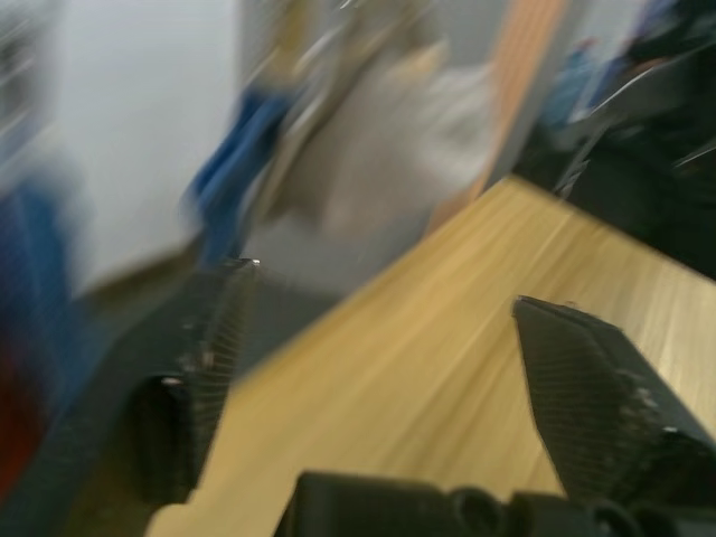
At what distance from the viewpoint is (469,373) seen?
0.342 meters

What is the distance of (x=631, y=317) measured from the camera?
1.301ft

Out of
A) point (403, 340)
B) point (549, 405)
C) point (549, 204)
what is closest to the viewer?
point (549, 405)

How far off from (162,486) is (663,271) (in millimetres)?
517

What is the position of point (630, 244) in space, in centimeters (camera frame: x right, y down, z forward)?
(31.0, -2.4, 47.9)

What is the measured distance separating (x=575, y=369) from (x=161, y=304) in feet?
0.241

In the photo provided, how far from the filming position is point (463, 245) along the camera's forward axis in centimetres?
47.6

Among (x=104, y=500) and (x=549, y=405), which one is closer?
(x=104, y=500)

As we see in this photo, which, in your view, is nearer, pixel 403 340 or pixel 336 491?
pixel 336 491

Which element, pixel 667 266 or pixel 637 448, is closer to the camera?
pixel 637 448

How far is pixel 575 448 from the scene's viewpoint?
0.076 m

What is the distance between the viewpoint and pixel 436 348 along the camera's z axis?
36.3 centimetres

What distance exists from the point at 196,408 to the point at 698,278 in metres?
0.538

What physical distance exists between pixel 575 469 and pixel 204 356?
0.219 ft

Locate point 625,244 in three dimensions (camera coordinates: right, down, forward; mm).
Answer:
(305, -24, 480)

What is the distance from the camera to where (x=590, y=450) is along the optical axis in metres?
0.073

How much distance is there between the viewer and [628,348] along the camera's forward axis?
0.075 meters

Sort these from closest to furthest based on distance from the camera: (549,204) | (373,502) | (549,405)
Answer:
(373,502)
(549,405)
(549,204)

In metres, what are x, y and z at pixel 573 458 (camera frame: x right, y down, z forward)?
(0.040, 0.034, 0.077)

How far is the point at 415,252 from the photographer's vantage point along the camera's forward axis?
0.466 m

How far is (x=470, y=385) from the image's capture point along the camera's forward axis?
1.095 ft

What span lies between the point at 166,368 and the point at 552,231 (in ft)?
1.668
